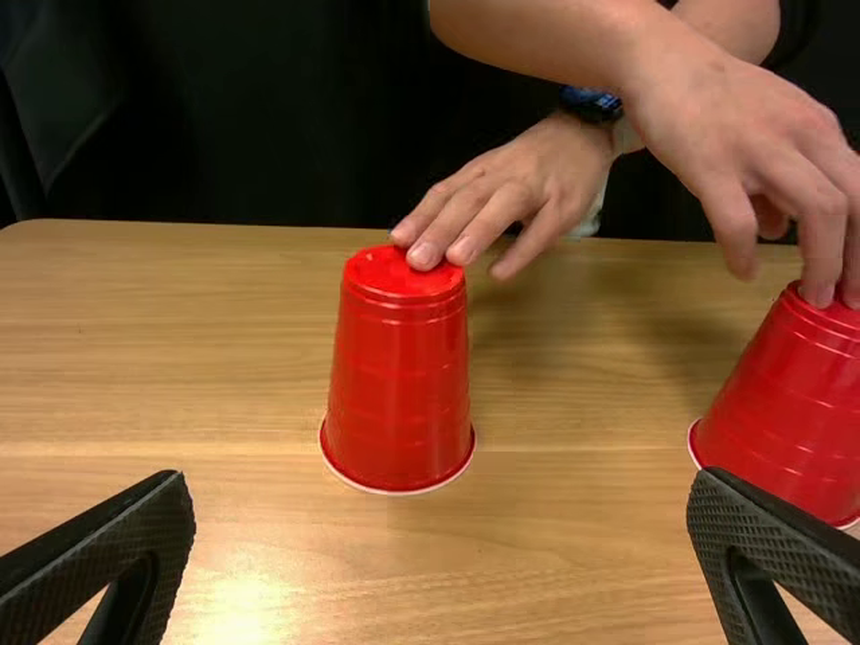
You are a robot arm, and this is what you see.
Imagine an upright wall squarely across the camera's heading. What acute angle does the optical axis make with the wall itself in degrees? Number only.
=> 59
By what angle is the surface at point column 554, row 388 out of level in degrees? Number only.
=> 0
